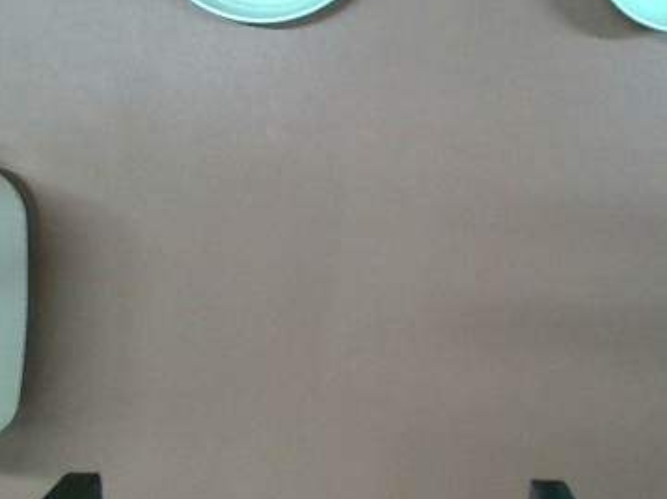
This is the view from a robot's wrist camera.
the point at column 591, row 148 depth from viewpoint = 58.4 centimetres
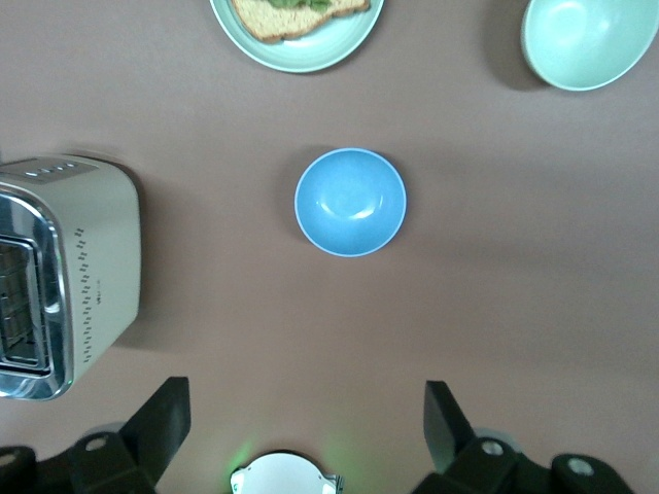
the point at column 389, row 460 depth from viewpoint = 69.2 centimetres
